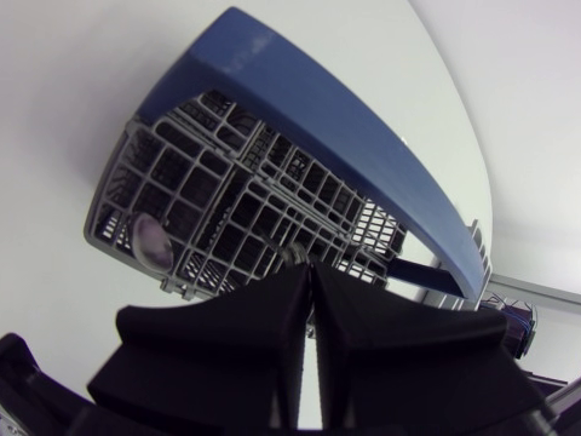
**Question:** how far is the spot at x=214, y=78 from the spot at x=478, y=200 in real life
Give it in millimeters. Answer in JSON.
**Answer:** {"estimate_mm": 786}

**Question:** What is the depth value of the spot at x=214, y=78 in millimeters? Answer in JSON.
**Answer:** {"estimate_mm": 49}

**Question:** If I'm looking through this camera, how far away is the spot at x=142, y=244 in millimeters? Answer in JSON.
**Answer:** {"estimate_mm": 110}

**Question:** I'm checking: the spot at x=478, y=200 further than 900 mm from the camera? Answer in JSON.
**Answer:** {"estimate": false}

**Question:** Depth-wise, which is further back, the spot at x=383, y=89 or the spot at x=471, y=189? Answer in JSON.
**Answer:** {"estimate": "spot at x=471, y=189"}

